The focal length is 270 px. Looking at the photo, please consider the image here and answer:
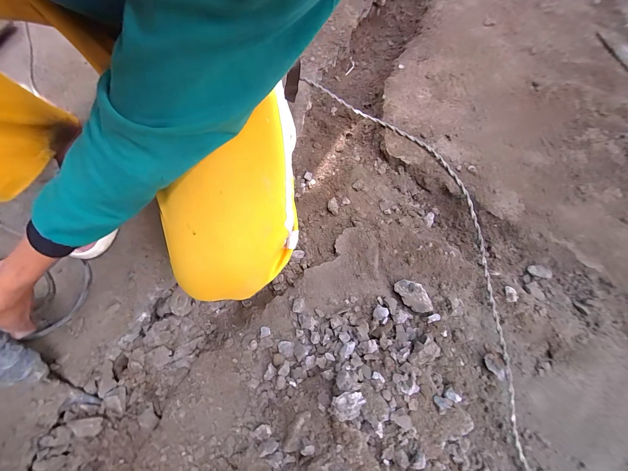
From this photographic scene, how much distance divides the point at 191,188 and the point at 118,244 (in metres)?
0.36

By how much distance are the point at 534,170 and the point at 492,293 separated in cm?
31.7

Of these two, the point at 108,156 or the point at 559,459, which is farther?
the point at 559,459

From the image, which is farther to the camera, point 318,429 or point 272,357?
point 272,357

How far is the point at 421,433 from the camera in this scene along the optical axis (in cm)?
40.0

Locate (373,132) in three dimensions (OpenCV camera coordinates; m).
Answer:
(0.147, -0.254, 0.670)

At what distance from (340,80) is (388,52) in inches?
8.71

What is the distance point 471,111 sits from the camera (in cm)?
65.7

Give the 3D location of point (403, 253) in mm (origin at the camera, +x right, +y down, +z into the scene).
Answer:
(180, 36, 545)

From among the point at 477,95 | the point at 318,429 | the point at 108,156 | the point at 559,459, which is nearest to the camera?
the point at 108,156

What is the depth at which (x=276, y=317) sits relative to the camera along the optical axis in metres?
0.51

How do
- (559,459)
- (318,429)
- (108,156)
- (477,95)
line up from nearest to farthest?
(108,156) < (318,429) < (559,459) < (477,95)

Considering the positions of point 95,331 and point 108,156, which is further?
point 95,331

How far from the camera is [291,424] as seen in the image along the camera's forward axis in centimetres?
40.5

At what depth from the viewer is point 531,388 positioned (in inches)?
18.12

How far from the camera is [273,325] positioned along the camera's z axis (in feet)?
1.64

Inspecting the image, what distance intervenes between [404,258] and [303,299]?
21.5 centimetres

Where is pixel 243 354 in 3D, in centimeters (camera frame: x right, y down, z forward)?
(-12.3, 20.9, 47.6)

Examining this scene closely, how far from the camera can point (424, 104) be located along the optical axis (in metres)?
0.67

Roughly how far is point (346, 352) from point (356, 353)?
2.4 cm

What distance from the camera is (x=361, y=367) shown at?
43.8 centimetres

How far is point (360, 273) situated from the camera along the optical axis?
0.53 m

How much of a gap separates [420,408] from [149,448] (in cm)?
42.5
